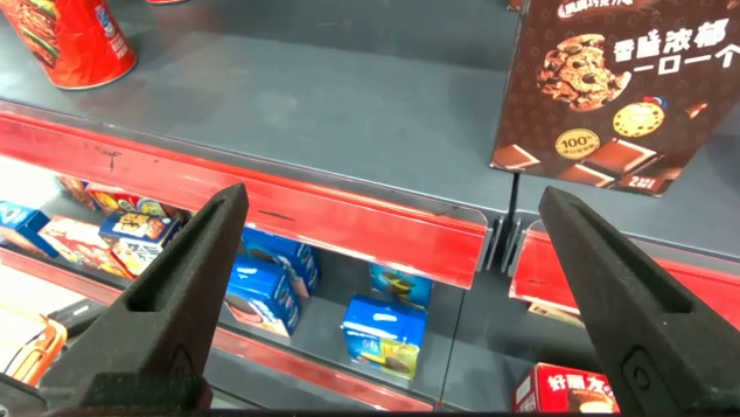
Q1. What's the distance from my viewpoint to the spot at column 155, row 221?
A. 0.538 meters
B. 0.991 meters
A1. A

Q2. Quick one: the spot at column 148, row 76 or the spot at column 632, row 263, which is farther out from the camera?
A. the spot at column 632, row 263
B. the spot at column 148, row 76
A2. B

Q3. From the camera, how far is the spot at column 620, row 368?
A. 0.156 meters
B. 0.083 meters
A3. B

